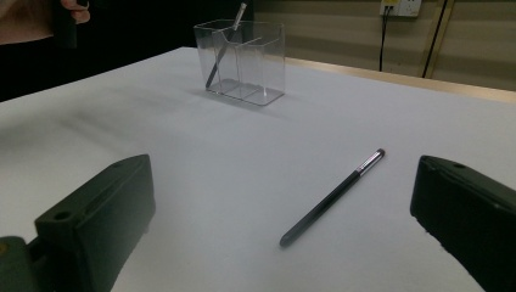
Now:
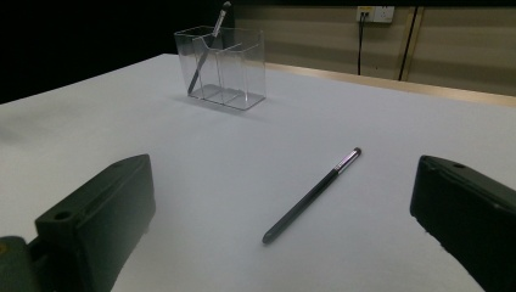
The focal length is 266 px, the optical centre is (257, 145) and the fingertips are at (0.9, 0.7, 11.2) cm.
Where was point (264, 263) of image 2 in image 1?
[280, 265]
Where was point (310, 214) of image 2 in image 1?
[329, 217]
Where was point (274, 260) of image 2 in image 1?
[290, 263]
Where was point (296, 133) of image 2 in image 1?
[316, 131]
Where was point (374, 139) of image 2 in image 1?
[397, 140]
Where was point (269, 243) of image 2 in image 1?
[286, 246]
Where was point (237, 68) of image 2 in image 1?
[257, 63]
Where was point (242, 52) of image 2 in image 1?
[262, 47]
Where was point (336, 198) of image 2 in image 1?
[357, 202]
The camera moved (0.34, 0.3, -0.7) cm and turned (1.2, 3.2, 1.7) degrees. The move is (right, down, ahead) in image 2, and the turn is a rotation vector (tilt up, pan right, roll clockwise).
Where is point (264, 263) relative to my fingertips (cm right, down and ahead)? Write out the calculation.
Same point in image 1: (280, 265)
Lens distortion: small
Without the rotation = (280, 265) rotated by (-1.2, -3.2, -1.7) degrees = (269, 271)
Parallax in y = 271 - 263 = 8 px, too small to triangulate
Depth by eye: about 18.3 cm
Right of the camera = (x - centre x) * depth / focal length = (264 - 257) * 18.3 / 266 = 0.5 cm
Down from the camera = (y - centre y) * depth / focal length = (263 - 145) * 18.3 / 266 = 8.1 cm
From the fingertips = (right, down, depth) - fingertips = (0.5, 8.1, 18.3) - (0.9, 0.7, 11.2) = (-0.4, 7.4, 7.1) cm
Between the fingers? no
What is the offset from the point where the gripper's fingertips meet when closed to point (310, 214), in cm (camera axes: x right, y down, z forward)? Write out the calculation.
Same point in image 1: (329, 217)
Lens distortion: small
Without the rotation = (329, 217) rotated by (-1.2, -3.2, -1.7) degrees = (316, 220)
Parallax in x = 316 - 310 = 6 px, too small to triangulate
Depth by eye: about 21.7 cm
Right of the camera = (x - centre x) * depth / focal length = (310 - 257) * 21.7 / 266 = 4.3 cm
Down from the camera = (y - centre y) * depth / focal length = (214 - 145) * 21.7 / 266 = 5.6 cm
From the fingertips = (right, down, depth) - fingertips = (4.3, 5.6, 21.7) - (0.9, 0.7, 11.2) = (3.4, 4.9, 10.5) cm
Between the fingers? no
